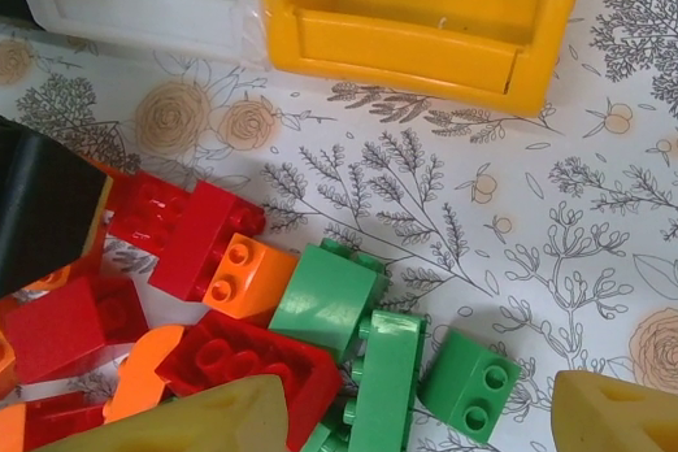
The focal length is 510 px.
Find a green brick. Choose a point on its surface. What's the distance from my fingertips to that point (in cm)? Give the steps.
Where the fingertips would meet: pixel (419, 396), depth: about 9.3 cm
Green brick: pixel (378, 417), depth: about 18.5 cm
Forward = object depth - fingertip depth = 18.5 - 9.3 = 9.2 cm
Right of the fingertips: about -1.4 cm
Down from the fingertips: about 4.3 cm
Distance = sqrt(forward^2 + right^2 + down^2) = sqrt(9.2^2 + (-1.4)^2 + 4.3^2) = 10.3 cm
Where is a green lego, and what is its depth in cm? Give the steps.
Location: (468, 385)
Edges: (448, 424), (487, 350)
Size in pixels = sqrt((487 - 448)^2 + (424 - 350)^2) = 84 px
Physical size: about 3.0 cm
Distance from the camera = focal length * physical size / size in pixels = 510 * 3.0 / 84 = 18.2 cm
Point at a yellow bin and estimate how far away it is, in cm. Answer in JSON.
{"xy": [474, 16], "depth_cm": 24.8}
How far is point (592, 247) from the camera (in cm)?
22.1
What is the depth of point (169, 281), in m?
0.206
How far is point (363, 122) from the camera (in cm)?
24.5
